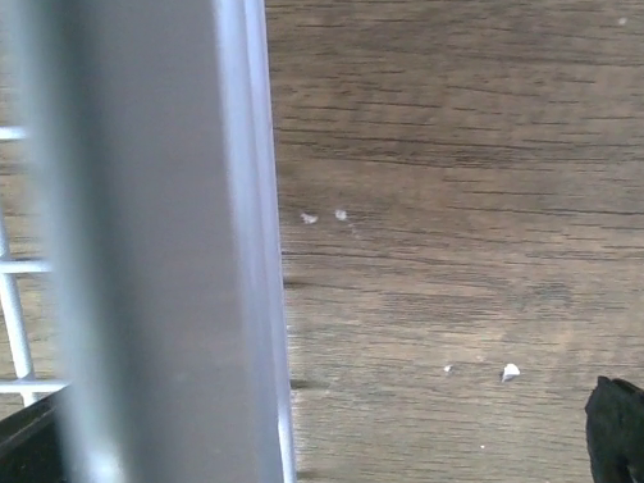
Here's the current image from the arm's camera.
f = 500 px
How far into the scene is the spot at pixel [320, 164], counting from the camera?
Roughly 127 mm.

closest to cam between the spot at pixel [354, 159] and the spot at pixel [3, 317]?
The spot at pixel [354, 159].

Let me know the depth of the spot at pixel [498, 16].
Roughly 114 mm.

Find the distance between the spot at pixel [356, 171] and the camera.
Roughly 127 mm.

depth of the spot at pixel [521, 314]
Roughly 133 mm.

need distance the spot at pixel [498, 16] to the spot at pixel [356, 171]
Roughly 50 mm.

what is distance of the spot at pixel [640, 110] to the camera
Roughly 117 mm.

